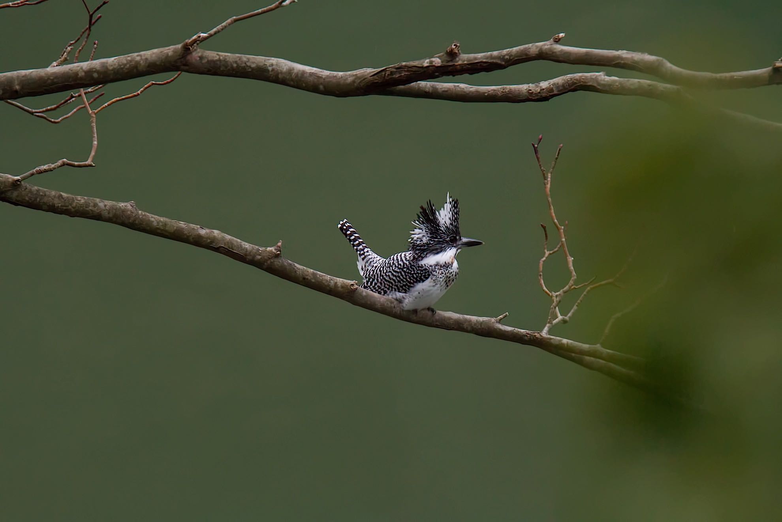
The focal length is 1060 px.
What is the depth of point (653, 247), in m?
1.102
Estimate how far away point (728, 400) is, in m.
1.096
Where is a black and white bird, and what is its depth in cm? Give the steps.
Pixel: (418, 261)
Opposite edges: (361, 287), (460, 234)
Size in the image = sqrt((460 - 361)^2 + (287 - 234)^2) = 112 px
True size ≈ 26.6 cm
Distance from the camera = focal length * true size / size in the image = 1060 * 26.6 / 112 = 251.8 cm
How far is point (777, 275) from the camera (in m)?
1.084
